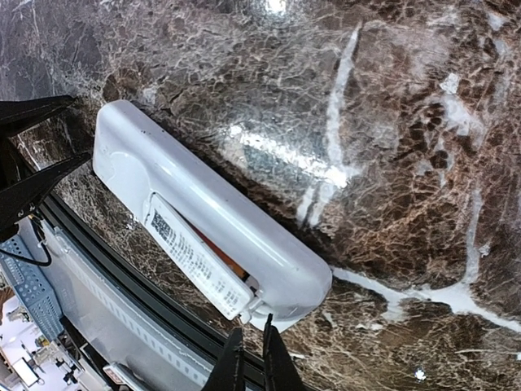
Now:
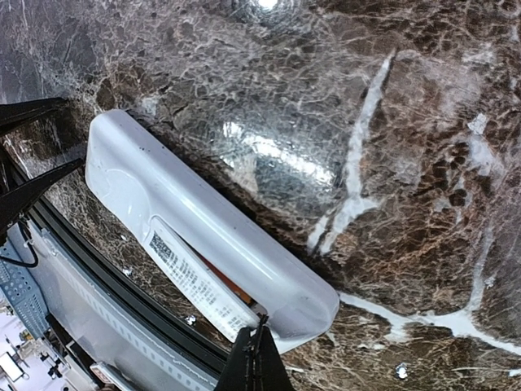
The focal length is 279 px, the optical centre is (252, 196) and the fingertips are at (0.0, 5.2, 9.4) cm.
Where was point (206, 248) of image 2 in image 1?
[200, 220]
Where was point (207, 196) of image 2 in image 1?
[202, 172]
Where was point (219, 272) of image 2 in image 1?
[213, 245]
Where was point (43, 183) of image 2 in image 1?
[52, 173]
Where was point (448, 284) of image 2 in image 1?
[440, 254]
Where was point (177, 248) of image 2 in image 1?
[174, 222]
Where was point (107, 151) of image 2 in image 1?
[111, 135]
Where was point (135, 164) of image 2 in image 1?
[137, 146]
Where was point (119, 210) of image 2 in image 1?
[122, 192]
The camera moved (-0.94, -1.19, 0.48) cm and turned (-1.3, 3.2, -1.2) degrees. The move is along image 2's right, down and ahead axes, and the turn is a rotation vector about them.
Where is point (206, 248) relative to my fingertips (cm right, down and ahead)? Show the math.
Same point in image 1: (200, 220)
Lens distortion: small
Corrected for the turn = (200, 220) rotated by (1.3, -3.2, 1.2) degrees = (183, 213)
Parallax in y = 213 - 248 = -35 px
Pixels from centre = 213 - 196 = 17 px
Depth = (focal length * move down - pixels from centre * move ahead) / parallax = (279 * (-1.19) - 17 * 0.48) / (-35) = (-332.01 - 8.16) / (-35) = -340.17 / (-35) = 9.7 cm
Right of the camera = (x - centre x) * depth / focal length = (206 - 252) * 9.7 / 279 = -1.6 cm
Down from the camera = (y - centre y) * depth / focal length = (248 - 196) * 9.7 / 279 = 1.8 cm
From the fingertips = (right, down, depth) - fingertips = (-1.6, 1.8, 9.7) - (0.0, 5.2, 9.4) = (-1.6, -3.4, 0.3) cm
Would closing now pinch that exact spot? no
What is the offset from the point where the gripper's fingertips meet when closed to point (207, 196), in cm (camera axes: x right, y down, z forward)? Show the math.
Same point in image 1: (202, 172)
Lens distortion: small
Corrected for the turn = (202, 172) rotated by (1.3, -3.2, 1.2) degrees = (186, 164)
Parallax in y = 164 - 196 = -32 px
Pixels from centre = 164 - 196 = -32 px
Depth = (focal length * move down - pixels from centre * move ahead) / parallax = (279 * (-1.19) - (-32) * 0.48) / (-32) = (-332.01 - (-15.36)) / (-32) = -316.65 / (-32) = 9.9 cm
Right of the camera = (x - centre x) * depth / focal length = (207 - 252) * 9.9 / 279 = -1.6 cm
Down from the camera = (y - centre y) * depth / focal length = (196 - 196) * 9.9 / 279 = 0.0 cm
From the fingertips = (right, down, depth) - fingertips = (-1.6, 0.0, 9.9) - (0.0, 5.2, 9.4) = (-1.6, -5.2, 0.5) cm
Would closing now pinch that exact spot? no
